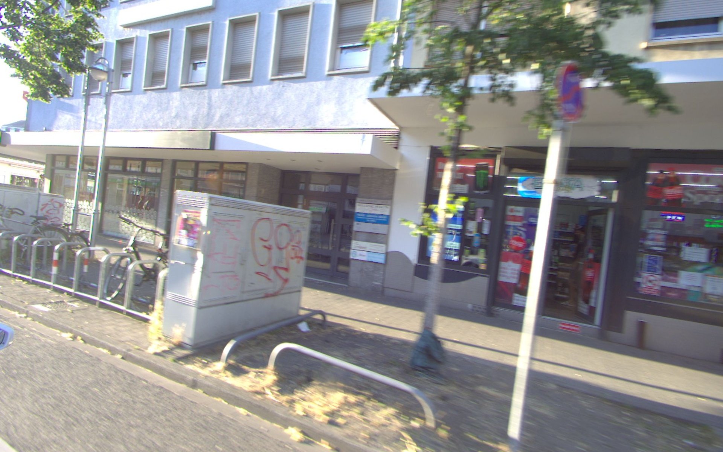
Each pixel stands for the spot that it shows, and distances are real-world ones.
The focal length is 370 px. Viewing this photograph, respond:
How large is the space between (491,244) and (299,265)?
13.0ft

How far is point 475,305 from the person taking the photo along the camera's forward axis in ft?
24.7

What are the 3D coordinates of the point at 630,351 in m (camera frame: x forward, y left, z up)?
(5.97, -4.30, -1.79)

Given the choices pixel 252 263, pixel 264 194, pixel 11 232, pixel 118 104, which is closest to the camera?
pixel 252 263

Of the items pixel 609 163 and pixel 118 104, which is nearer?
pixel 609 163

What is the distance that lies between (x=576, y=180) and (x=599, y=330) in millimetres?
2597

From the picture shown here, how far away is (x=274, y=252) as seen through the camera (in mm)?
5066

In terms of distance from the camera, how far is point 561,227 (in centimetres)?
1332

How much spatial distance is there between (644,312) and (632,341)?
19.8 inches

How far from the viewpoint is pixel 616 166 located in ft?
20.7

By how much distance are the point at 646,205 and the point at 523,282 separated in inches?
93.3

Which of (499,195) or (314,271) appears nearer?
(499,195)

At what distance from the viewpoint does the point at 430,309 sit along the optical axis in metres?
7.50

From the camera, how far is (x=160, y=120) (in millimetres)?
11906

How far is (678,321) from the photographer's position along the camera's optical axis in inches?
240

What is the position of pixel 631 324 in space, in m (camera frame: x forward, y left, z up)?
(6.34, -4.58, -1.44)

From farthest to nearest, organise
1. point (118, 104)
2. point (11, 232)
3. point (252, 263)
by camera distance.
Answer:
point (118, 104)
point (11, 232)
point (252, 263)

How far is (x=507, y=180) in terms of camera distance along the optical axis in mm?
7323

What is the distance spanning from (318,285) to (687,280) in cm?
690

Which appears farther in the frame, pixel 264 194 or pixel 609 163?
pixel 264 194

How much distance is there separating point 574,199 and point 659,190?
126 centimetres

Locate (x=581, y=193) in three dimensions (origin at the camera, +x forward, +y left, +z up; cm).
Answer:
(677, -398, 76)

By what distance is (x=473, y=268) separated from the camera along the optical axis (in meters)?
7.85
